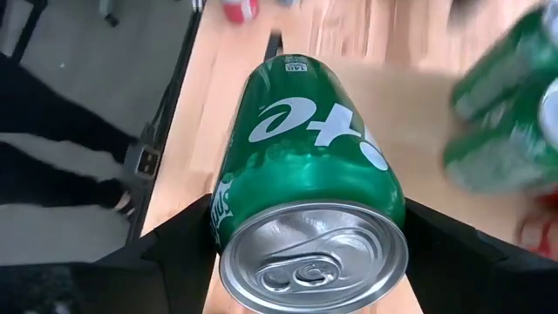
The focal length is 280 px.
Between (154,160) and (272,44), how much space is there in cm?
27.5

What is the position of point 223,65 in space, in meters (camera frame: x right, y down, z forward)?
(-0.109, -0.163, 0.505)

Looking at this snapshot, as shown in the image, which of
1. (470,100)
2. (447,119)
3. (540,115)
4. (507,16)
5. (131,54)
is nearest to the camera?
(540,115)

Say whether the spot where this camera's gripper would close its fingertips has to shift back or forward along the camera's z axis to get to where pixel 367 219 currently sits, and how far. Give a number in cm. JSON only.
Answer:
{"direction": "back", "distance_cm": 3.4}

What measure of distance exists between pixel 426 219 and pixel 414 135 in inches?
9.32

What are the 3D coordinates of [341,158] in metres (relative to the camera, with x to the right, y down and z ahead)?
(0.015, 0.000, 0.076)

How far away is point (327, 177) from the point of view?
73mm

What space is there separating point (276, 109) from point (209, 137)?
1.290 ft

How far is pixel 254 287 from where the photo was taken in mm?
86

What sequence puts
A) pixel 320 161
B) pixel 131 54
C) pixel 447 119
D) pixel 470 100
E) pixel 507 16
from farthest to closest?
1. pixel 131 54
2. pixel 507 16
3. pixel 447 119
4. pixel 470 100
5. pixel 320 161

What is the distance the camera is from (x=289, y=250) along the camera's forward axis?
7.9 cm

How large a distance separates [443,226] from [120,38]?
1904 mm

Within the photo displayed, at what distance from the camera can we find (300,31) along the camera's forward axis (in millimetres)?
509

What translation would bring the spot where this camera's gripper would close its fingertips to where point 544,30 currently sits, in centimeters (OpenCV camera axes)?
(15.7, -9.9, 7.1)

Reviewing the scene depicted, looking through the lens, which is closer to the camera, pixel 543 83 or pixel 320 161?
pixel 320 161

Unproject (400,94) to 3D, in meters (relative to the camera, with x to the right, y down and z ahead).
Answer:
(0.127, -0.068, 0.308)

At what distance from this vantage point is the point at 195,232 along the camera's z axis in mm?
78

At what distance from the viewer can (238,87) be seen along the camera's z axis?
0.491 metres

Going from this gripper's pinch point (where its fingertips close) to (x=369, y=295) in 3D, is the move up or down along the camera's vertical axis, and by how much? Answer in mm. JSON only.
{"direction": "down", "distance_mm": 25}

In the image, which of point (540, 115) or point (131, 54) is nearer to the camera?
point (540, 115)

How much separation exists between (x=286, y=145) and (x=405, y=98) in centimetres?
26.8

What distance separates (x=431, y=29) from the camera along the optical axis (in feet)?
1.591

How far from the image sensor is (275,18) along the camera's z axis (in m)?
0.520

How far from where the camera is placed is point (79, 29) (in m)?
1.626

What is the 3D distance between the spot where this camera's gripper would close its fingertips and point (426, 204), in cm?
21.2

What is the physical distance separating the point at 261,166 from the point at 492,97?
243 millimetres

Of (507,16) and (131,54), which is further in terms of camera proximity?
(131,54)
